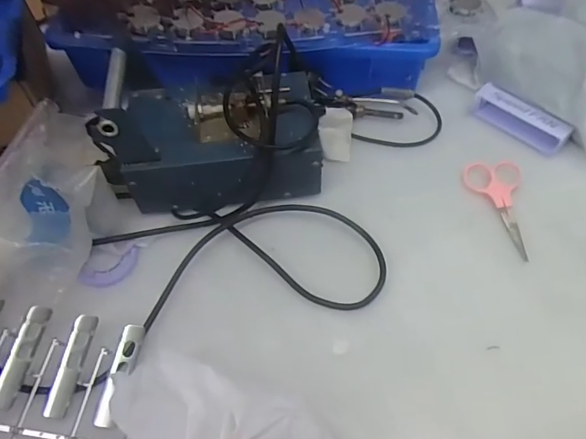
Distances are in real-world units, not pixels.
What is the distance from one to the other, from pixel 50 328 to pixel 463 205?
38.3cm

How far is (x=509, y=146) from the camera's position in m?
0.50

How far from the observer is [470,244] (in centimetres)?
42.8

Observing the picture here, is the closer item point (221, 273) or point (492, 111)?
point (221, 273)

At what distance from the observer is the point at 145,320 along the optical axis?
1.277 ft

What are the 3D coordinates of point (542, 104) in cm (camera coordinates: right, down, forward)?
(25.9, -12.0, 48.3)

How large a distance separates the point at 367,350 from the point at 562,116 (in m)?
0.32

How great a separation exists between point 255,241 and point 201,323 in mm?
89

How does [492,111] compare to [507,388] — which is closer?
[507,388]

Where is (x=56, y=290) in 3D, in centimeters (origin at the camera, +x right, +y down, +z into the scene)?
(-19.3, 5.8, 37.9)

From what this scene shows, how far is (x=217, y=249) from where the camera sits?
430mm

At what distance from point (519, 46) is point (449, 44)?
4.41 inches

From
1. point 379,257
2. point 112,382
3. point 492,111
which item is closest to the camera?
point 112,382

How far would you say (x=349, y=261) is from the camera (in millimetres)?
417

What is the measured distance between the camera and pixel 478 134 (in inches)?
20.17

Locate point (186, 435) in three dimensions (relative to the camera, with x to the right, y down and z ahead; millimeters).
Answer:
(-68, 137, 296)

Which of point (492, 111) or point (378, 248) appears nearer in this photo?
point (378, 248)

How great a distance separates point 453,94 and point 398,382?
34.7 cm

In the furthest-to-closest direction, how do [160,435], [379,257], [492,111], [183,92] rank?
1. [492,111]
2. [183,92]
3. [379,257]
4. [160,435]

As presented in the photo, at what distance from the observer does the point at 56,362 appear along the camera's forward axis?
35.9cm

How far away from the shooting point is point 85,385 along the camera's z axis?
354 mm

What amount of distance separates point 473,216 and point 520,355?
0.13 metres

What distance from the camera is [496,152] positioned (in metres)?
0.50
